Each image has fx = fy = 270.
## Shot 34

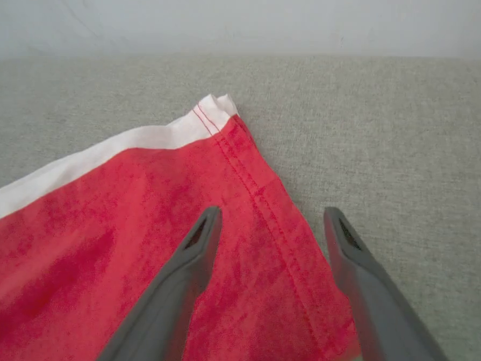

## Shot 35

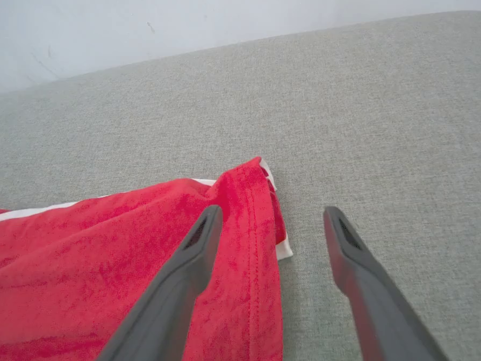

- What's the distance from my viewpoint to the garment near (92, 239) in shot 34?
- The camera is 15.2 cm from the garment near (92, 239) in shot 34.
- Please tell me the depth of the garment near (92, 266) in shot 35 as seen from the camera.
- Maybe 16.7 cm.
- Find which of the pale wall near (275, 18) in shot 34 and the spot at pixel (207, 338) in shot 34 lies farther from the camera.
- the pale wall near (275, 18) in shot 34
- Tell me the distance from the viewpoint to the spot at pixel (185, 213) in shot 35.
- The camera is 17.2 cm from the spot at pixel (185, 213) in shot 35.
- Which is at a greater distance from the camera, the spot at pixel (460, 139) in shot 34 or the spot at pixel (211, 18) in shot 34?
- The spot at pixel (211, 18) in shot 34 is more distant.
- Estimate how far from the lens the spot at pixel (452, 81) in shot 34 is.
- Around 17.8 cm.
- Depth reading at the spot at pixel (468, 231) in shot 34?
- 12.3 cm, roughly.
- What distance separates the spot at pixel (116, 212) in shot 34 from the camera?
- Close to 16.1 cm.
